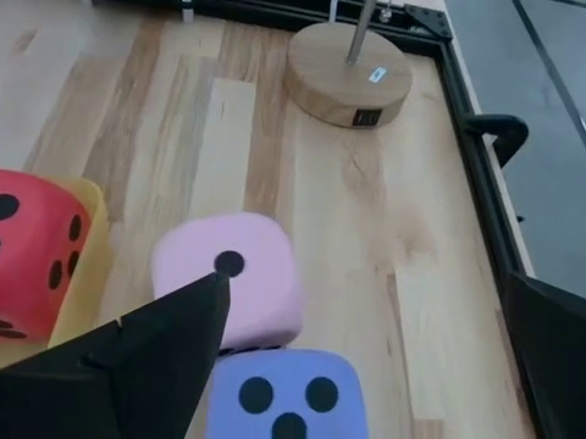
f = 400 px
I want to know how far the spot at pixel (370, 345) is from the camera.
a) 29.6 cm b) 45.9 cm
a
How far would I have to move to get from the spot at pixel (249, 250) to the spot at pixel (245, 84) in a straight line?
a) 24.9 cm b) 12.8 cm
a
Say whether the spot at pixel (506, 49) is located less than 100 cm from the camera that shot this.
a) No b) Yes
a
